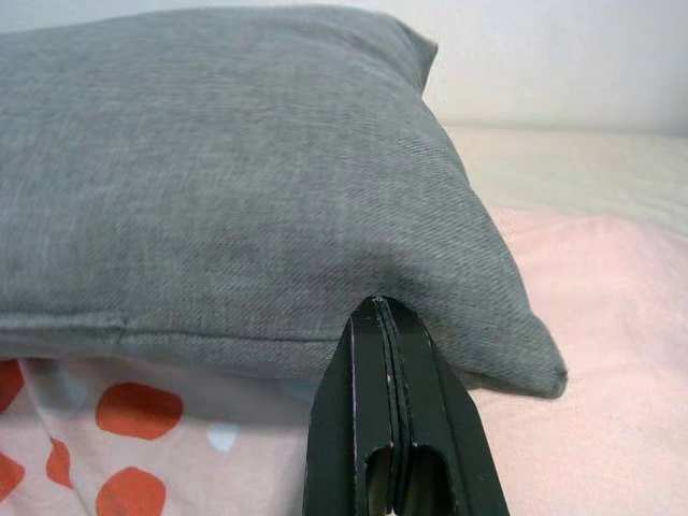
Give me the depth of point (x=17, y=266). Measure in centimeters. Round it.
Approximately 11 cm.
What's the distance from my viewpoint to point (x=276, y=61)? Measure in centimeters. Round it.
Approximately 16 cm.
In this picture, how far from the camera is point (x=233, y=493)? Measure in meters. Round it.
Approximately 0.15 m.
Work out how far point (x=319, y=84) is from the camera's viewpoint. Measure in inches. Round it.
Approximately 6 in.
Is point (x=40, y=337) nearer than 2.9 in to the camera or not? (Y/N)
N.
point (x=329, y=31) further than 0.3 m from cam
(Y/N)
N.
